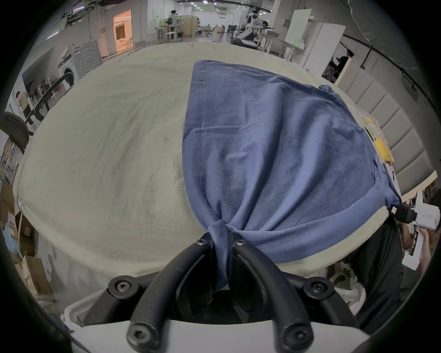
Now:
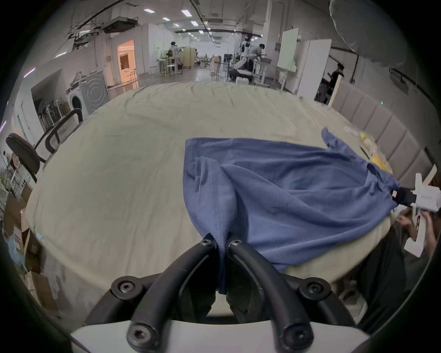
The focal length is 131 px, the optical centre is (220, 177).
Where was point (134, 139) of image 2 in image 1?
[125, 82]
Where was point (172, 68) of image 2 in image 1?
[171, 36]
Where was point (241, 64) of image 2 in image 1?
[246, 35]
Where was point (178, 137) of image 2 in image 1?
[173, 76]
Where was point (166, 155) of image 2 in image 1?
[158, 89]
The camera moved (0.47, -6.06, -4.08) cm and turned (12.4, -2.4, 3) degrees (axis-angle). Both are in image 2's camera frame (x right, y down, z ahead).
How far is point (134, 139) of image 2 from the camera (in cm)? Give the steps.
In image 1: (125, 82)
Lens distortion: too large to triangulate
Depth ~ 29.1 cm
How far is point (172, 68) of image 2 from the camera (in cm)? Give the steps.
In image 1: (171, 36)
Lens distortion: too large to triangulate
Depth ~ 375.7 cm
